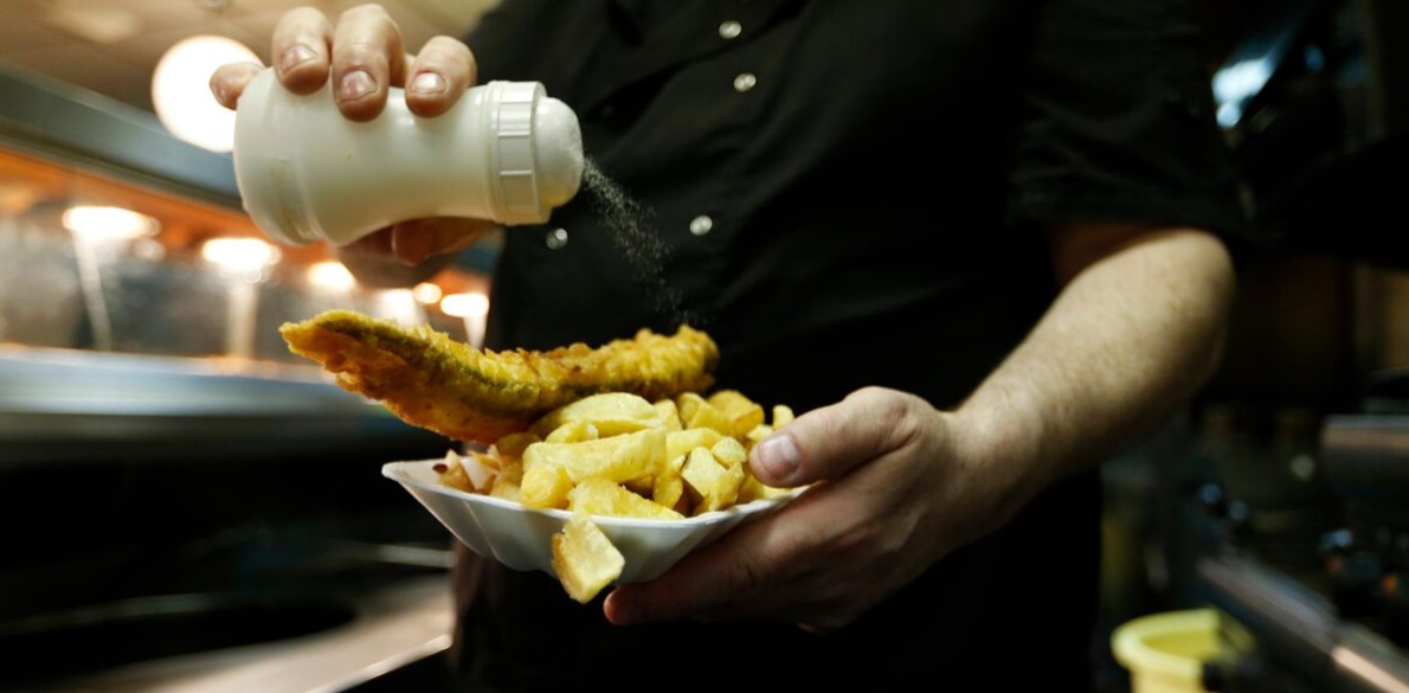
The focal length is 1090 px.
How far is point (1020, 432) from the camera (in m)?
0.717
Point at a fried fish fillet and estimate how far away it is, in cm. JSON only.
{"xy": [490, 378], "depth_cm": 52.9}
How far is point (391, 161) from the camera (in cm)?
45.7
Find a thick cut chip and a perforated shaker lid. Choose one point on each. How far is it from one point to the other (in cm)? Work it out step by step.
Thick cut chip: at (590, 464), depth ≈ 51.0 cm
Perforated shaker lid: at (534, 153), depth ≈ 46.0 cm
Offset across the image ≈ 13.8 cm
Depth offset = 51.0 - 46.0 = 5.0 cm
Total distance = sqrt(offset across the image^2 + depth offset^2) = sqrt(13.8^2 + 5.0^2) = 14.7 cm
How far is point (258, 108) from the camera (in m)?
0.453
